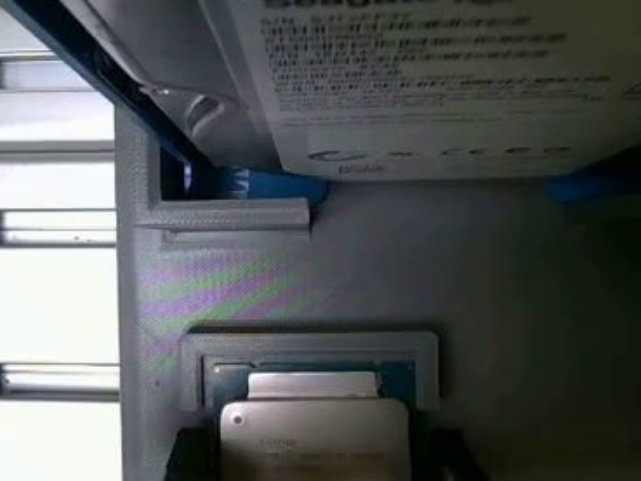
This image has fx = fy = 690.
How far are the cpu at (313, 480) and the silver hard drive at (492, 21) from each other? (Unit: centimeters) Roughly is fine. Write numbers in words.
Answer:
eleven centimetres
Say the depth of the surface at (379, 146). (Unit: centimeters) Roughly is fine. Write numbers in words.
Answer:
eleven centimetres
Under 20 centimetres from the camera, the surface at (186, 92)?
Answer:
yes
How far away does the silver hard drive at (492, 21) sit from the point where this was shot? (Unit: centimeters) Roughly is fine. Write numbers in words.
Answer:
six centimetres
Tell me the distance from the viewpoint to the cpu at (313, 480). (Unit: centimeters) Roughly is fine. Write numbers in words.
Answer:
fourteen centimetres
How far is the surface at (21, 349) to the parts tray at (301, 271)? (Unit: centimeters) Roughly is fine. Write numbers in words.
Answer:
seven centimetres
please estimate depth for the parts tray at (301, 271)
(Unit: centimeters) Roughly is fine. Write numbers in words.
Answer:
sixteen centimetres
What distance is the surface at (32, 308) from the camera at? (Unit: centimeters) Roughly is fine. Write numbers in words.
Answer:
seventeen centimetres
